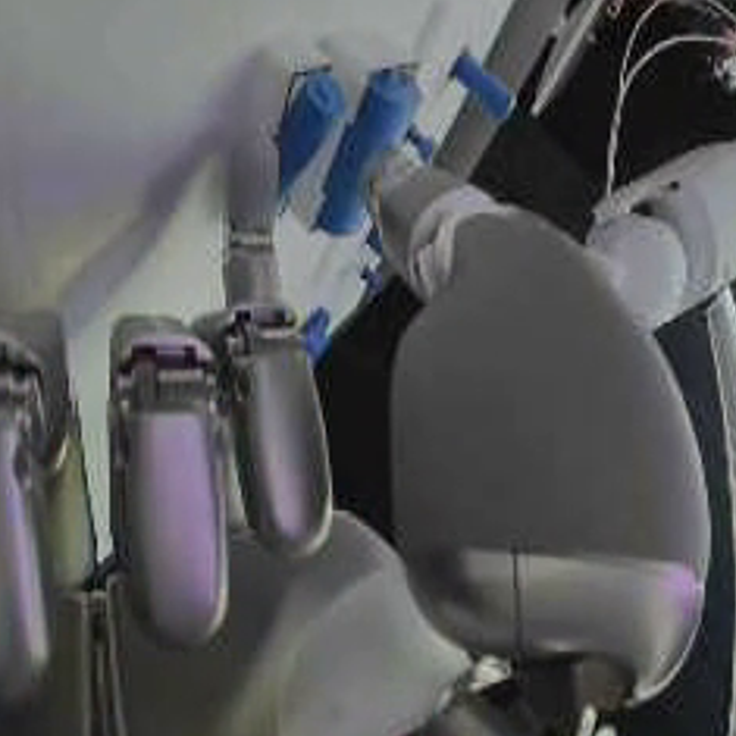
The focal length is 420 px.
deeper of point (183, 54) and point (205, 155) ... point (205, 155)
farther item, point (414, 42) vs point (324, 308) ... point (324, 308)
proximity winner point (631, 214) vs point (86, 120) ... point (86, 120)
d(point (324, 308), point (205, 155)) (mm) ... 255
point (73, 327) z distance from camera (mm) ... 110
